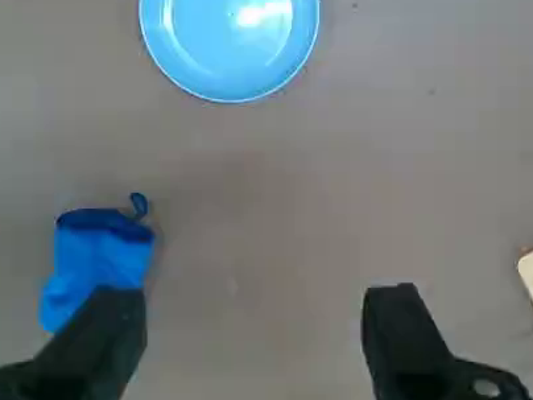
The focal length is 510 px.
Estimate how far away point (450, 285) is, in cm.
64.8
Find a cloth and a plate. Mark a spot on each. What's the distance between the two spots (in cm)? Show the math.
Cloth: at (94, 255), depth ~ 59.0 cm
Plate: at (230, 12), depth ~ 57.5 cm
Gap in the image plane ~ 32.0 cm
Depth gap = 59.0 - 57.5 = 1.5 cm
Distance = sqrt(gap in the image plane**2 + depth gap**2) = sqrt(32.0**2 + 1.5**2) = 32.0 cm
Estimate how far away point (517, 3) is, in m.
0.588
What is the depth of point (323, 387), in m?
0.670
